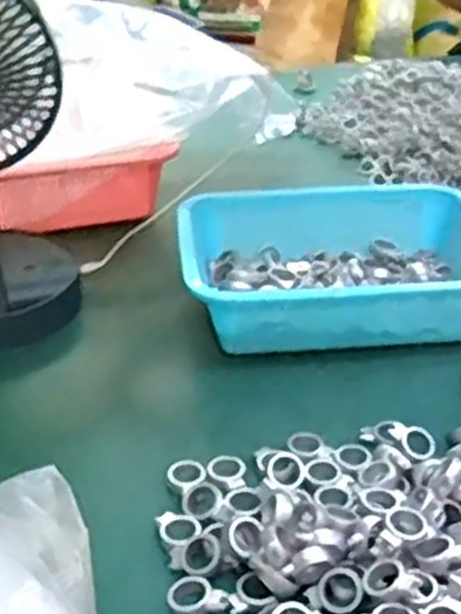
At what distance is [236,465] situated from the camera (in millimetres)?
574

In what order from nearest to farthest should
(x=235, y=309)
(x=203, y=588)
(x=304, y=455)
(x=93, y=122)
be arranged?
(x=203, y=588) < (x=304, y=455) < (x=235, y=309) < (x=93, y=122)

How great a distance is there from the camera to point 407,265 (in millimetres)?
776

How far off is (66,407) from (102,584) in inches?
7.74

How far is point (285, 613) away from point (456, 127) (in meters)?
0.662

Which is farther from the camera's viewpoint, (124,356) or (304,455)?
(124,356)

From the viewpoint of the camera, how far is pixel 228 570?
19.65 inches

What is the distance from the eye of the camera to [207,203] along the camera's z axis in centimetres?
78.2

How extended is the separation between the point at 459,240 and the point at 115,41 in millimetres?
369

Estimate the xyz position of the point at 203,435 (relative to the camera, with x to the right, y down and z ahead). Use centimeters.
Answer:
(-2.0, 9.4, 63.2)

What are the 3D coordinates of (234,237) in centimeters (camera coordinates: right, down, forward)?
(0.4, -6.1, 79.2)

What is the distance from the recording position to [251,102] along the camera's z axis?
957mm

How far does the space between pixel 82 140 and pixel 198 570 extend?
444 millimetres

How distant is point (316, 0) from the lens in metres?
2.756

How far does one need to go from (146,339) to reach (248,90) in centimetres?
31.8

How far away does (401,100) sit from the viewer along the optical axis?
106.6cm

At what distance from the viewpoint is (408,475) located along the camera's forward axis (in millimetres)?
554

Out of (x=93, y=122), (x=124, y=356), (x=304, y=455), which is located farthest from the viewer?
(x=93, y=122)

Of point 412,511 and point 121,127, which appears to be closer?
point 412,511

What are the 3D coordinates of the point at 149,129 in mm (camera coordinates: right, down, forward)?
(-75, -164, 854)

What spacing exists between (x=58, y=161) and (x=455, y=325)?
384 mm

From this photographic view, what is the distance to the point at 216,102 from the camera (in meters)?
0.877

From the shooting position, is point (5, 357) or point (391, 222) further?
point (391, 222)
